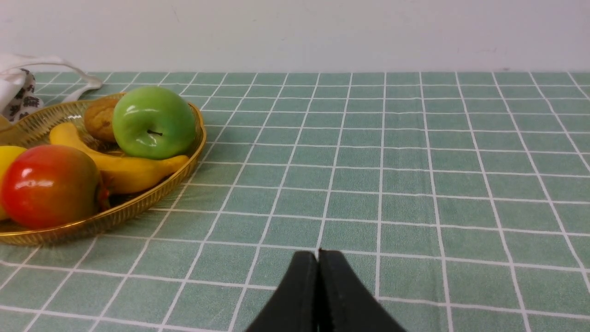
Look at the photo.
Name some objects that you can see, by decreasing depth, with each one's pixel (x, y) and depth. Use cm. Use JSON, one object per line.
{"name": "white plastic object", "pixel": [17, 98], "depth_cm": 50.7}
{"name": "woven basket", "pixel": [33, 130], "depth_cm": 47.1}
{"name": "brown kiwi", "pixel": [98, 117], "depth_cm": 45.7}
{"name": "green apple", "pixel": [150, 122], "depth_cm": 40.1}
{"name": "yellow banana", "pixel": [126, 175], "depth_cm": 38.5}
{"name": "yellow fruit", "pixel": [8, 154], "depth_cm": 37.0}
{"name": "red apple", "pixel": [46, 186], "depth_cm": 32.3}

